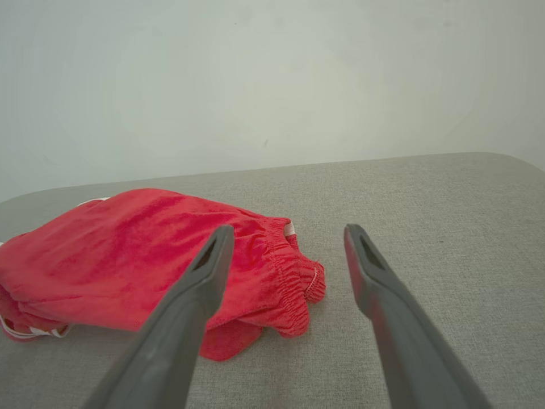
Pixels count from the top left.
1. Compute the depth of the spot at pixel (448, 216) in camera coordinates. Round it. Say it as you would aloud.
Twenty-nine centimetres
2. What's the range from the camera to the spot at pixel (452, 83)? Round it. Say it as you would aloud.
Fifty-two centimetres
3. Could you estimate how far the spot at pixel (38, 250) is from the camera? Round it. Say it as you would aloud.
Twenty-four centimetres
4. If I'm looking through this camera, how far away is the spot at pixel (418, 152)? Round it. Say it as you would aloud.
Fifty-nine centimetres
